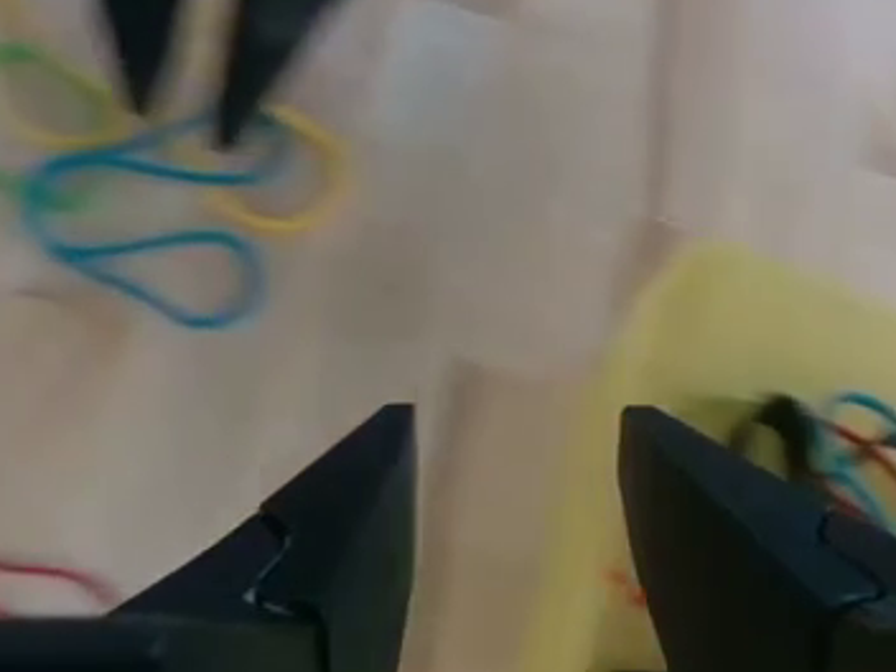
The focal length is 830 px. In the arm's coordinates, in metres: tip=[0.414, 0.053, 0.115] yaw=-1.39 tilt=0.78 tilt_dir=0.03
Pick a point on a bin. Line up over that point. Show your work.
Bin: at (871, 441)
Where the gripper would land: (427, 563)
Offset right in the picture ~ 0.127 m
Offset up in the picture ~ 0.035 m
Picture right, in the arm's axes = (cos(yaw), sin(yaw)) = (cos(-1.39), sin(-1.39)) = (0.180, -0.984)
Picture up, in the arm's axes = (-sin(yaw), cos(yaw)) = (0.984, 0.180)
Move = offset right * picture right + offset up * picture up = 0.127 * (0.180, -0.984) + 0.035 * (0.984, 0.180) = (0.057, -0.119) m
Target = tip + move = (0.414, 0.053) + (0.057, -0.119) = (0.471, -0.066) m
Distance to move = sqrt(0.057**2 + (-0.119)**2) = 0.132 m
Lined up before the move (within 0.02 m)? 0.132 >= 0.02, so no
